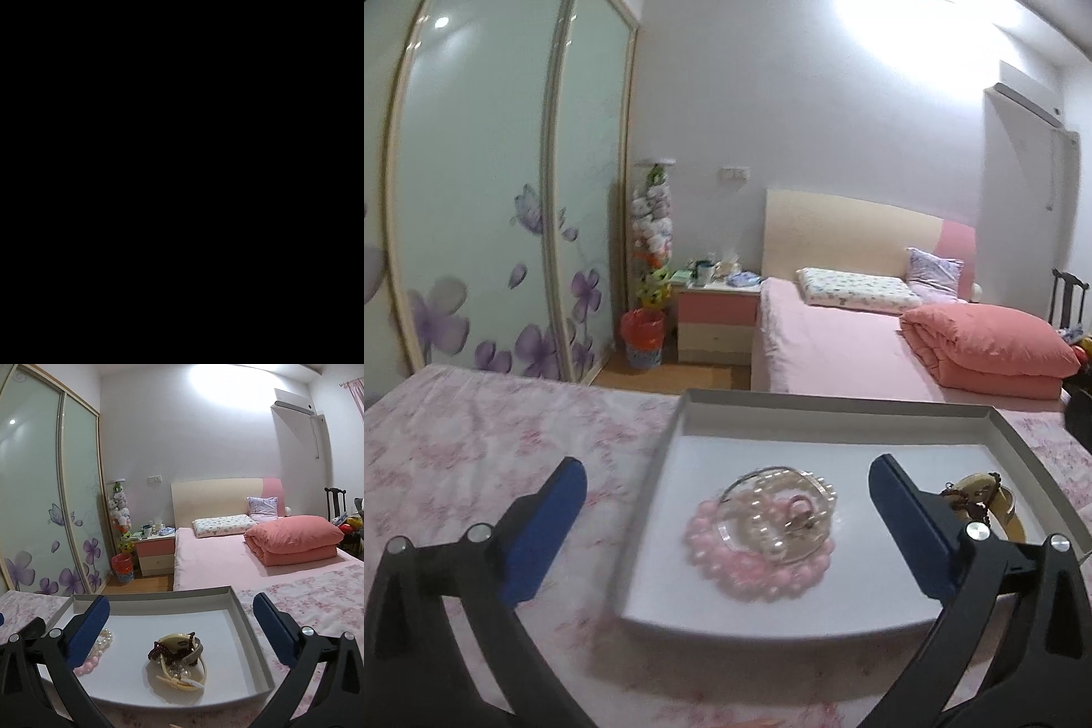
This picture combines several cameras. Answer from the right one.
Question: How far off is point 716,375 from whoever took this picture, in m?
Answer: 1.903m

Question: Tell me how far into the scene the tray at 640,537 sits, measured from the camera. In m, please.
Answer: 0.168m

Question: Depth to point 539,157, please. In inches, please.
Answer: 40.8in

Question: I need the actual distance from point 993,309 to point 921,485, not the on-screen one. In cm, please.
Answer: 127.0cm

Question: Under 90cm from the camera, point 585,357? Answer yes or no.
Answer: no

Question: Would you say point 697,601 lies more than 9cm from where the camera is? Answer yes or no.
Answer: yes

